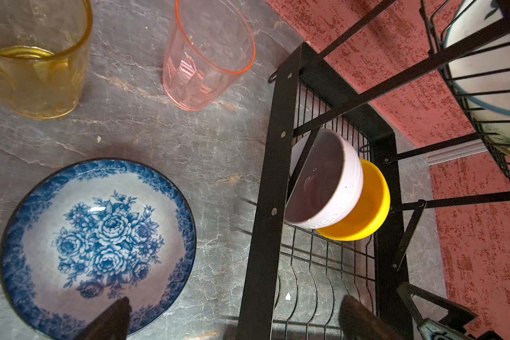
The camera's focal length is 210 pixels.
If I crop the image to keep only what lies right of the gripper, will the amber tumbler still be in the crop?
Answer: no
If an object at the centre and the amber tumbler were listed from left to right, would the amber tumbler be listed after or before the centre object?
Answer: before
